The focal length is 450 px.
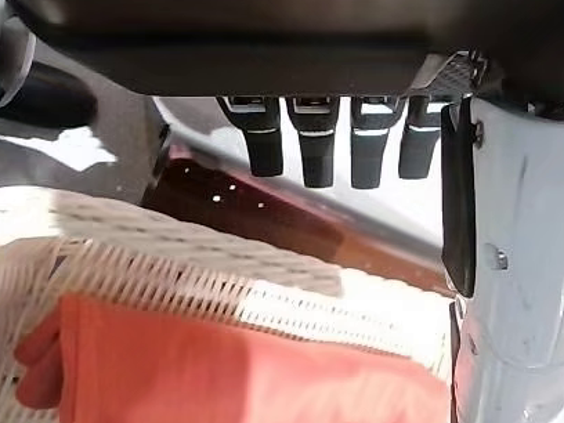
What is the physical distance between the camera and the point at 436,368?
31.6 cm

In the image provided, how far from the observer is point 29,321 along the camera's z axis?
0.748 ft

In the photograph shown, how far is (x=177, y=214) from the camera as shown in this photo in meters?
0.24

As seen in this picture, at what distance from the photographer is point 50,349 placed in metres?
0.22

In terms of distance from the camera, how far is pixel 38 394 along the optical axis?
8.82 inches
